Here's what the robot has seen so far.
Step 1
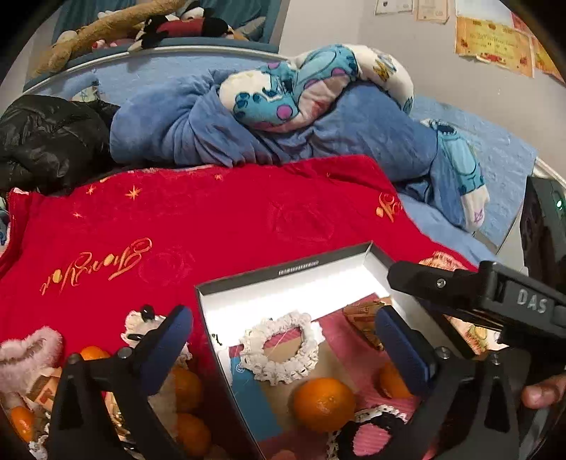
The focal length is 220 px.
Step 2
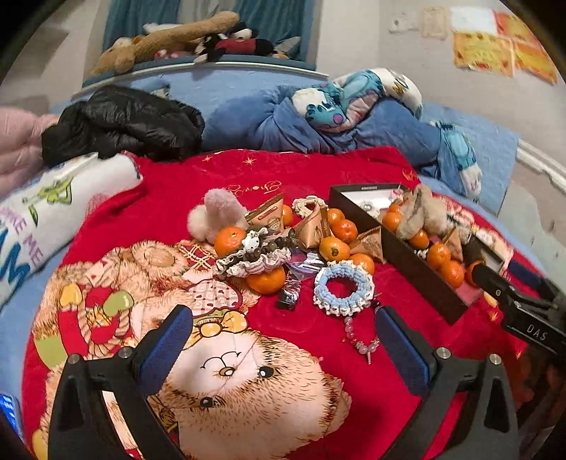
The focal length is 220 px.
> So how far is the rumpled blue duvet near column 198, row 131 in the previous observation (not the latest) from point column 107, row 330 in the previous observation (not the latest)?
43.7 centimetres
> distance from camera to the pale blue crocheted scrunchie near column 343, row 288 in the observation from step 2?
23.7 centimetres
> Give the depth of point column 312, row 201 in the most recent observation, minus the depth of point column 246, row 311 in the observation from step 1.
19.2 centimetres
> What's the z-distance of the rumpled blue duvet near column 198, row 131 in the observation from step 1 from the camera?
42.1 centimetres
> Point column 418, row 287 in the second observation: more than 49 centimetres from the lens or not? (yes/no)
no
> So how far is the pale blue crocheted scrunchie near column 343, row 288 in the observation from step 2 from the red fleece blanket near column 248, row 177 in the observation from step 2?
38.6 centimetres
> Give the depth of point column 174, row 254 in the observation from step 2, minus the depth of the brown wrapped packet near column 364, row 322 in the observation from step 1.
8.2 centimetres
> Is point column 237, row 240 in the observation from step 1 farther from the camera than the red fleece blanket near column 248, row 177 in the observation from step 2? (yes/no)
no
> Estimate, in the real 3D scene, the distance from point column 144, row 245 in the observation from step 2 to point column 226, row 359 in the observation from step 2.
19.6 centimetres
